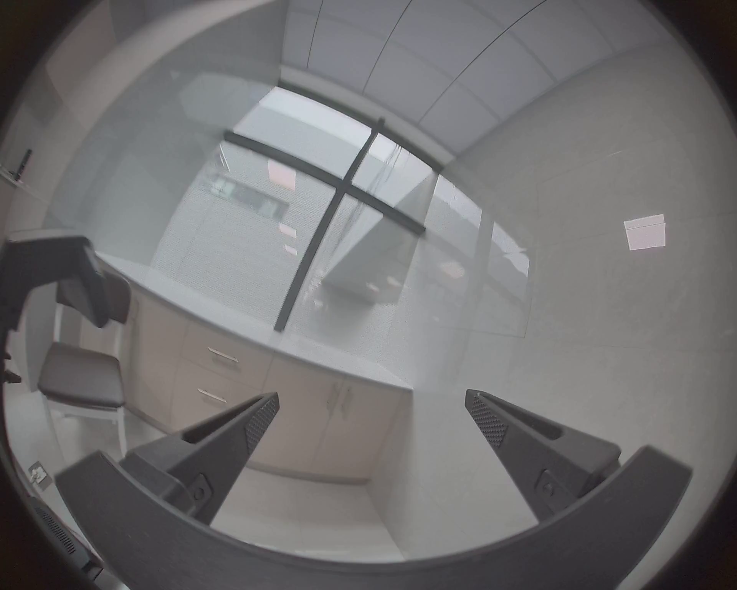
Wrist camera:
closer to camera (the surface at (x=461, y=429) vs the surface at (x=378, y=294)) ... surface at (x=461, y=429)
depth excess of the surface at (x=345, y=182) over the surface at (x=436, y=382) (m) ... 0.5
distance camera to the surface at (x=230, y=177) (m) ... 1.2
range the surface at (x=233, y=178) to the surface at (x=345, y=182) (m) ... 0.9
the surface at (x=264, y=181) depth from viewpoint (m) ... 1.3
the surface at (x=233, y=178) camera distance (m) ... 1.2
